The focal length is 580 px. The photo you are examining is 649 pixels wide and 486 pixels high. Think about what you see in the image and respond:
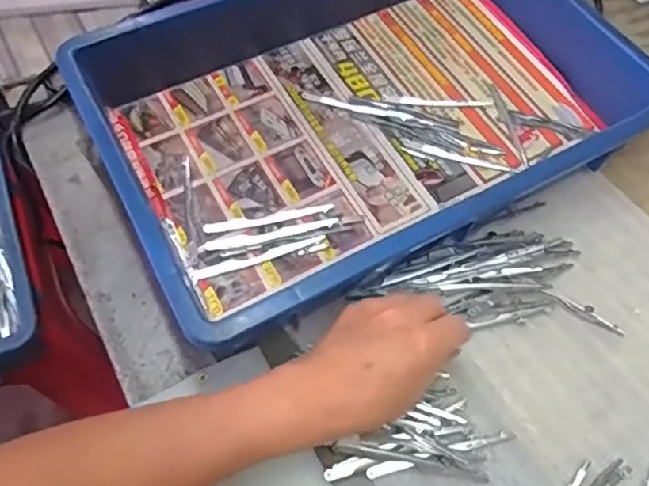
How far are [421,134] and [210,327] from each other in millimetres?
279

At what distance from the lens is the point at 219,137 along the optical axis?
52.4 cm

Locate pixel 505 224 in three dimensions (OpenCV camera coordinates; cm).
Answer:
(15.4, -1.6, 48.8)

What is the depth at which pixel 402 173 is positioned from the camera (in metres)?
0.506

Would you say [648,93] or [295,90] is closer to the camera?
[648,93]

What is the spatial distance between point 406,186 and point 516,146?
115mm

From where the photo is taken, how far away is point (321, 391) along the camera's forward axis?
328 mm

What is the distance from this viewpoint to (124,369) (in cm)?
42.3

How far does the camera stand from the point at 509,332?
44.4 centimetres

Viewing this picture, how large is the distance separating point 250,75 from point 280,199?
15.0cm

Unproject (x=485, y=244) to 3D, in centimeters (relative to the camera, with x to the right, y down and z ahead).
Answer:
(13.1, 0.1, 46.8)

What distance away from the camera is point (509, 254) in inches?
18.20

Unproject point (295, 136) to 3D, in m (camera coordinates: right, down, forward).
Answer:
(-0.026, -0.098, 0.526)

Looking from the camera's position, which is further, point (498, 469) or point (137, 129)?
point (137, 129)

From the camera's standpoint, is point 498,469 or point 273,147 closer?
point 498,469

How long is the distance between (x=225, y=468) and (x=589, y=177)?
1.290 feet

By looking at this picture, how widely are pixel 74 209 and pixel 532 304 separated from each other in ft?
1.250

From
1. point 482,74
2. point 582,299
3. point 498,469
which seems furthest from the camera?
point 482,74

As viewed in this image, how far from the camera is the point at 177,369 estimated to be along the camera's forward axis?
42.5 cm

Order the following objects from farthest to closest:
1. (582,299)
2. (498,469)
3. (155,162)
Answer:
(155,162)
(582,299)
(498,469)

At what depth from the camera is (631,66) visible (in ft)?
1.622

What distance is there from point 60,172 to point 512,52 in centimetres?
45.3

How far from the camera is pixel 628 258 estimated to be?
47.7 centimetres
